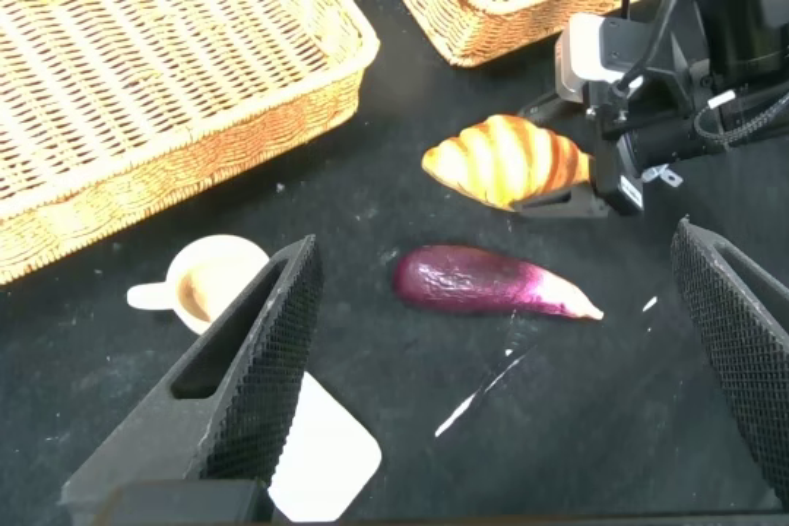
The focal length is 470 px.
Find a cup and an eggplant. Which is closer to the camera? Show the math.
Cup: at (215, 265), depth ≈ 27.2 cm
Eggplant: at (453, 278), depth ≈ 31.6 cm
Compare the depths: 27.2 < 31.6
Closer to the camera: cup
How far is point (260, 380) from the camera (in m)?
0.085
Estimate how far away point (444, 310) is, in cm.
32.9
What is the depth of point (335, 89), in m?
0.317
